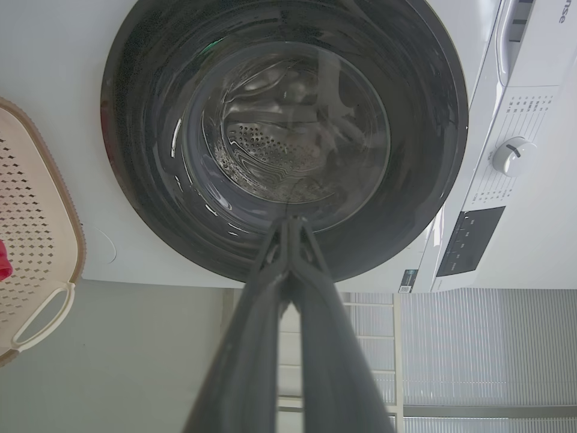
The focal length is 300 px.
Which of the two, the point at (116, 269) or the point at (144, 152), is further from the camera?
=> The point at (116, 269) is the more distant one.
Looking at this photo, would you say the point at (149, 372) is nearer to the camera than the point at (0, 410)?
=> no
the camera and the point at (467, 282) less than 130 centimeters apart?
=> yes
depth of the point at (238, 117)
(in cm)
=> It's 46.4 centimeters away.
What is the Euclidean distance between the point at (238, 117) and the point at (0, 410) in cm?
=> Around 64.3 centimeters.
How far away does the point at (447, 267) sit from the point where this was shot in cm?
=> It's about 56.1 centimeters away.
